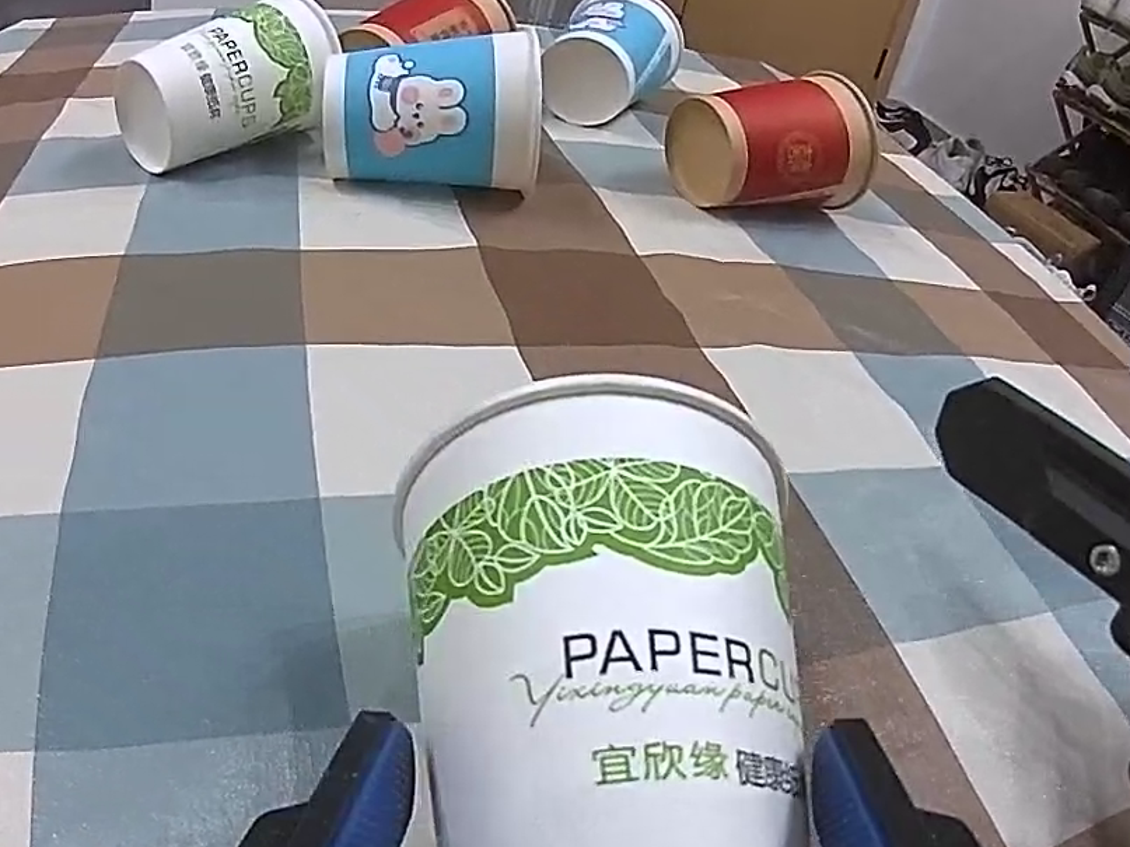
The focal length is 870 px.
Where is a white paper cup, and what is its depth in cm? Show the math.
Location: (590, 531)
Endpoints: (420, 696), (795, 661)
Size in the image = sqrt((795 - 420)**2 + (696 - 661)**2) = 377 px
True size ~ 5.2 cm
Distance = focal length * true size / size in the image = 870 * 5.2 / 377 = 12.0 cm
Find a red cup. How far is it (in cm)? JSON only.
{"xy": [784, 139], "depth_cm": 36.4}
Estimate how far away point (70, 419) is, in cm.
19.4
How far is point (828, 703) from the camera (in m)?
0.190
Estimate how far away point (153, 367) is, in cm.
21.6
